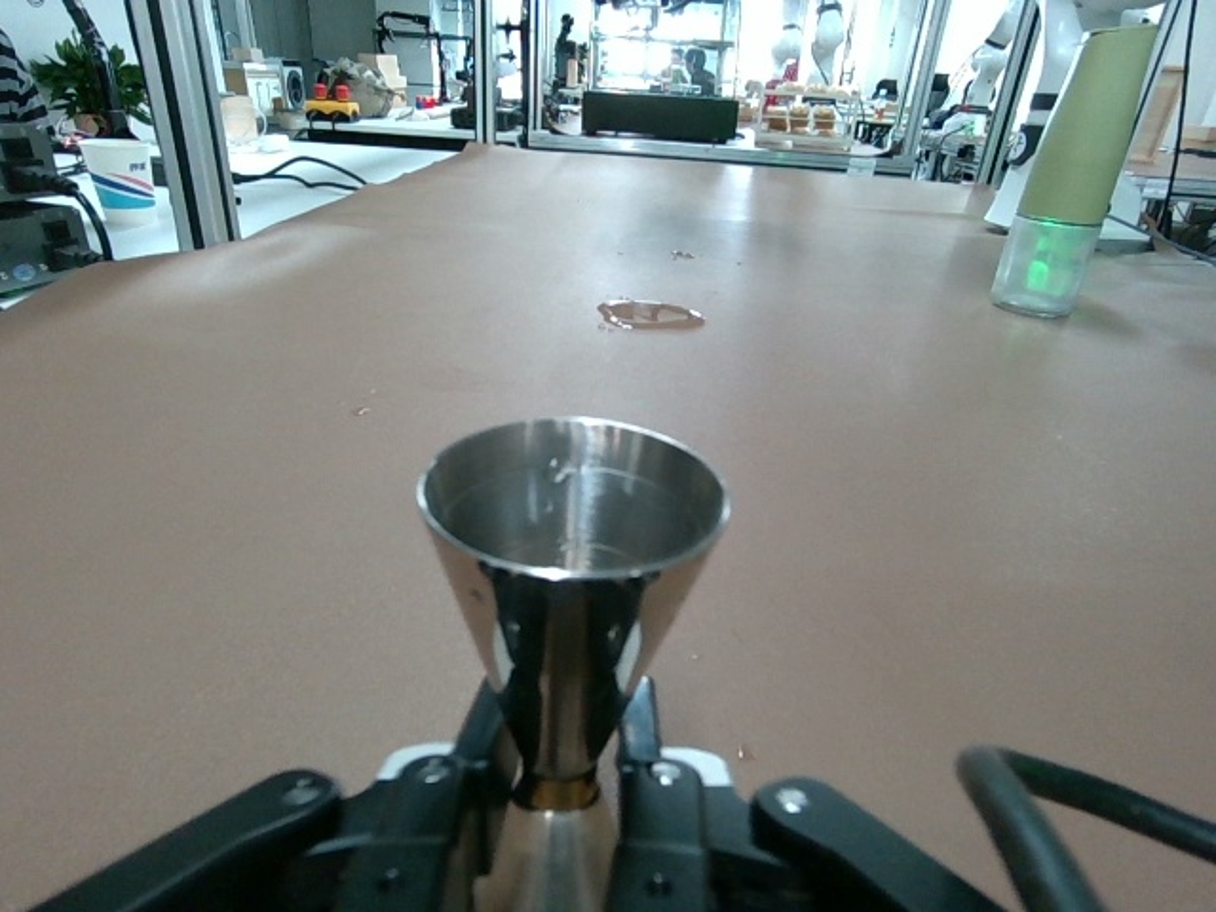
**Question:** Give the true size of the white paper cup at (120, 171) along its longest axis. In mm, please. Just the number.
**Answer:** 89

